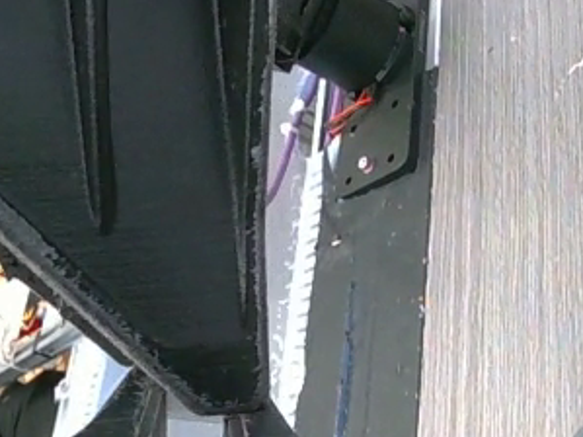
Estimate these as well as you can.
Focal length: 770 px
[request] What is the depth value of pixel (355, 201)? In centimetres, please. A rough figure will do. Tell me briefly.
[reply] The z-distance from the camera to pixel (355, 201) is 51 cm.
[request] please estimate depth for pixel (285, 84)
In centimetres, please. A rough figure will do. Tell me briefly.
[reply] The camera sees pixel (285, 84) at a depth of 66 cm.
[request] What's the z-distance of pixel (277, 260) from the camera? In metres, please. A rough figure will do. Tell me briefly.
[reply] In camera coordinates, pixel (277, 260) has a depth of 0.56 m.
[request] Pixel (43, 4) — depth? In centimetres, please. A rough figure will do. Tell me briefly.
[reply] The estimated depth of pixel (43, 4) from the camera is 10 cm.
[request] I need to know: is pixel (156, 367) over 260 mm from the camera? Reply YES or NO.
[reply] NO
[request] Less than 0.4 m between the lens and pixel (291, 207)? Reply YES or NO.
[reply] NO
